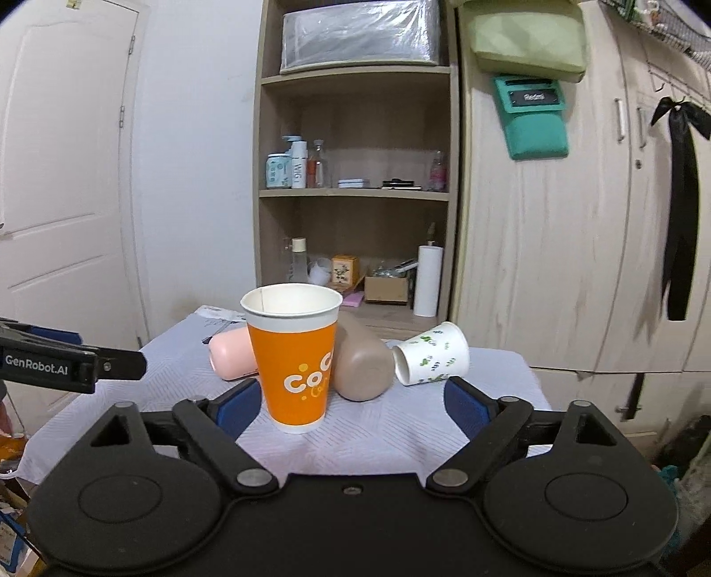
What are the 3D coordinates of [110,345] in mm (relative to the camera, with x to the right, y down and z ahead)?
(-1091, 173, 1205)

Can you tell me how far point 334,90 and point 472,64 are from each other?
0.402 metres

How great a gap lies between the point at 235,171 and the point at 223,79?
1.322 ft

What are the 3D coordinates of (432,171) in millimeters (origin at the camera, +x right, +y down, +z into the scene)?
(236, -399, 891)

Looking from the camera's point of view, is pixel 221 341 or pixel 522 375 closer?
pixel 221 341

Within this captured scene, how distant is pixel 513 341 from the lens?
677 mm

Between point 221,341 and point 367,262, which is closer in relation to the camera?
point 221,341

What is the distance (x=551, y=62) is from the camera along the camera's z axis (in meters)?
0.382

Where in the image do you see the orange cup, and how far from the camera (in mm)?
(296, 362), 283 mm

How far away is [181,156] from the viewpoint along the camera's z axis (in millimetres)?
1142

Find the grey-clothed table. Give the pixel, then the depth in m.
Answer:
(378, 440), 0.311 m

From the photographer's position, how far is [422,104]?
83.9 cm

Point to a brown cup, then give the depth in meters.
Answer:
[362,366], 0.346 meters

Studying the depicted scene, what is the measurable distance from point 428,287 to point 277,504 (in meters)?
0.794

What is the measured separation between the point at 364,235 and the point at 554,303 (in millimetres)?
605

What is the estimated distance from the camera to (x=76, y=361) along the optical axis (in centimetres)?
11.9

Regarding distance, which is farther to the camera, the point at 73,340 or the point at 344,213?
the point at 344,213

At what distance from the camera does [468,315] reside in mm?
687

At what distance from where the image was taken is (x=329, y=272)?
39.90 inches

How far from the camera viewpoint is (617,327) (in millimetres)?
597
